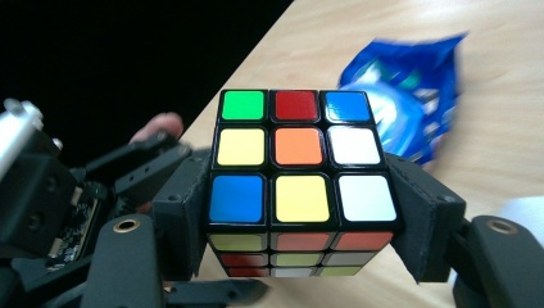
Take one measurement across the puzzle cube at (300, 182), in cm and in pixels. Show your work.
Actual size: about 5.4 cm
Edges: (211, 182), (390, 182)
Size in pixels = 390 - 211 = 179 px
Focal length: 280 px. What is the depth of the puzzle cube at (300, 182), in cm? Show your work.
Depth = focal length * actual size / size in pixels = 280 * 5.4 / 179 = 8.4 cm
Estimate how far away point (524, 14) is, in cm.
25.2
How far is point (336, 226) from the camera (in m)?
0.077
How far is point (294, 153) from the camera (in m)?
0.090
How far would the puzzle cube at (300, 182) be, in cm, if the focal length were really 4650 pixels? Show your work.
Depth = focal length * actual size / size in pixels = 4650 * 5.4 / 179 = 140.3 cm
